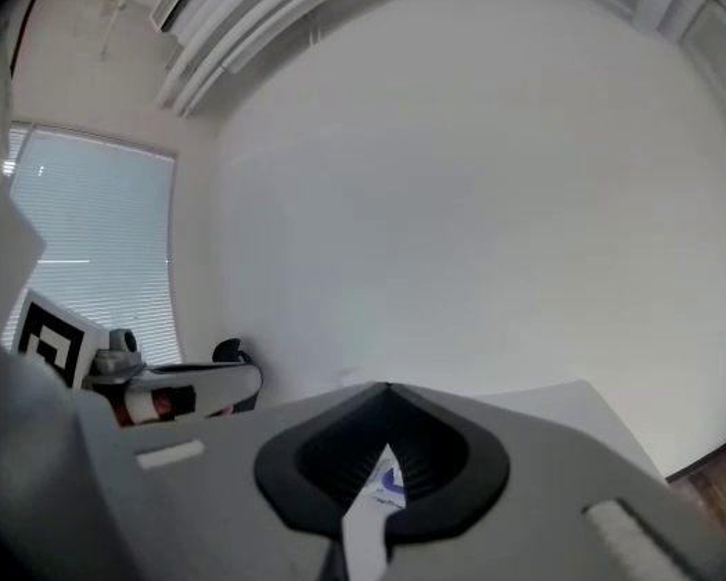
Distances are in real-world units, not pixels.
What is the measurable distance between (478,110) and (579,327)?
2.338ft

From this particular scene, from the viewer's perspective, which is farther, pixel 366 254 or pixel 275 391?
pixel 275 391

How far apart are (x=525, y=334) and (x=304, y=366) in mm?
835

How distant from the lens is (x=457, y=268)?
21.44 inches

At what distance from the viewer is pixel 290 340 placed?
0.901 metres

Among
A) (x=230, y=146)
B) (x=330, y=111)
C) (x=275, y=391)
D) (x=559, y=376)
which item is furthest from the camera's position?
(x=230, y=146)

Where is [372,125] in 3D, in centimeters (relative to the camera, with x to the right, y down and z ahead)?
(1.7, -59.2, 63.0)

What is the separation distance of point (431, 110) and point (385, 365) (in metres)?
0.874

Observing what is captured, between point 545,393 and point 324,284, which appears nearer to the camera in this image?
point 545,393

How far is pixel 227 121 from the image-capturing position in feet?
3.869

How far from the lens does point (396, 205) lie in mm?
616

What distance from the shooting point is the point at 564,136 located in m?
0.339

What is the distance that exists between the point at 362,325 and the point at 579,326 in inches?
26.35

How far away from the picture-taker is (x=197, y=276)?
1.158m

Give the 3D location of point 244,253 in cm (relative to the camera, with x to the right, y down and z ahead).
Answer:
(-62.8, -19.1, 103.8)

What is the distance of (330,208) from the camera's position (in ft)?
2.429

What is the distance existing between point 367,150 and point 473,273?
1.799 ft

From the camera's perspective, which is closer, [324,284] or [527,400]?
[527,400]

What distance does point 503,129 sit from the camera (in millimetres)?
427

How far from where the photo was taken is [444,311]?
1.890ft

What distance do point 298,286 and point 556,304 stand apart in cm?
88.7

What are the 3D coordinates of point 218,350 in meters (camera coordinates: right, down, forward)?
(-0.802, 0.329, 1.041)

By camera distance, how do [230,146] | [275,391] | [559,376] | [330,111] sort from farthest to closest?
[230,146]
[275,391]
[330,111]
[559,376]
